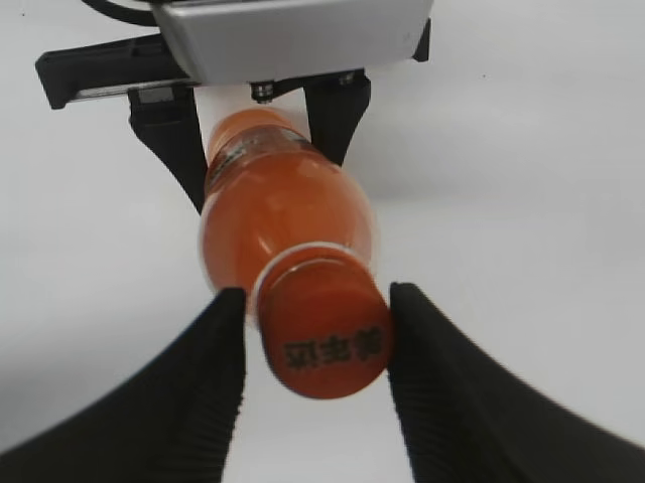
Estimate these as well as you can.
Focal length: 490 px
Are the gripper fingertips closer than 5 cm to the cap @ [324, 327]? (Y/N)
Y
